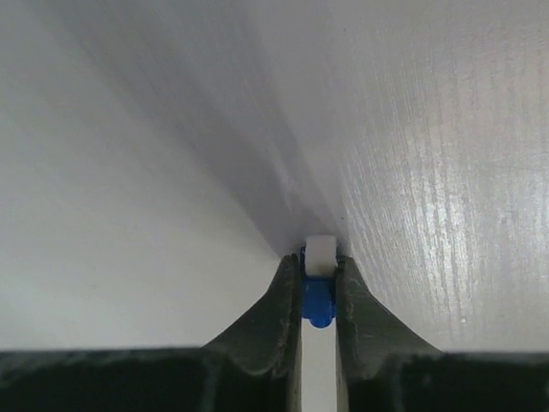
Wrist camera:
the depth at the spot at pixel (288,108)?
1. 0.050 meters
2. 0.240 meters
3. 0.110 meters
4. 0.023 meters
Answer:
3
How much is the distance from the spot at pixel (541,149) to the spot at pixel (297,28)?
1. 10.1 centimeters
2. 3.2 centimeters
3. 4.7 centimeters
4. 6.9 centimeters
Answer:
4
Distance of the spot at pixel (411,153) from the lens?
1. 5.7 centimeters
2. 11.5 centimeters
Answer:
2
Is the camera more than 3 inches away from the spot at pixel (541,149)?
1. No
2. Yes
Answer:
2
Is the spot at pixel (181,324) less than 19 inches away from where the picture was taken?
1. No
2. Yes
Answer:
2
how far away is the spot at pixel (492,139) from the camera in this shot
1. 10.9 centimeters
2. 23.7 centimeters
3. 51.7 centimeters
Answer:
1
